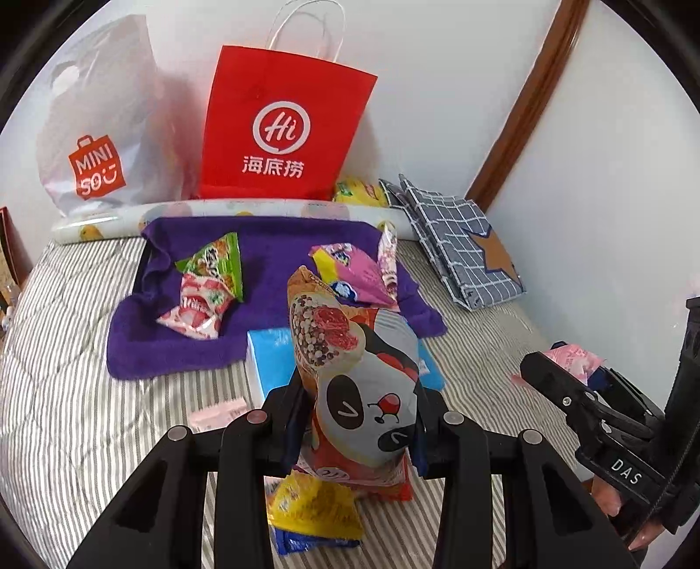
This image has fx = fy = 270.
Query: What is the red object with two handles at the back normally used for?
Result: It is used for carrying shopping or other goods by hand.
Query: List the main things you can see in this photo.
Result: There are colourful snack packets, a red paper bag, a white plastic bag, a purple cloth, a checked fabric item with a star, a striped cover and black gripper parts.
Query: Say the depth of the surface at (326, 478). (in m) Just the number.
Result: 0.087
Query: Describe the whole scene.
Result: A black gripper is holding a snack bag with a panda face on it above a striped, quilted surface. Other colourful packets lie around it, some of them on a purple cloth. A red paper bag and a white plastic bag stand against the pale wall at the back.
